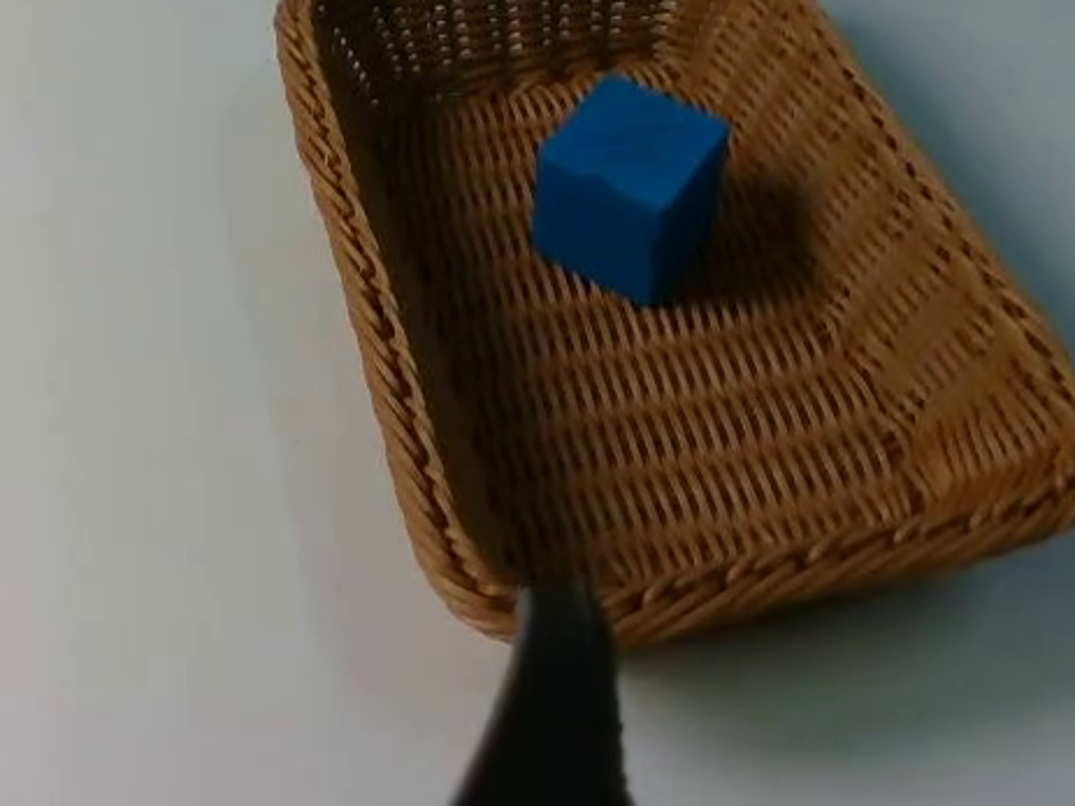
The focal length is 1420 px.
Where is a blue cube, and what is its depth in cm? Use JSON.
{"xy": [630, 186], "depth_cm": 47.4}
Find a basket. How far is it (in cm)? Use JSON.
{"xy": [377, 270], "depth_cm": 45.3}
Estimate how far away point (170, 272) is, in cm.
53.8
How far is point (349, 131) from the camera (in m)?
0.52
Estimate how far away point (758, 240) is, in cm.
53.0
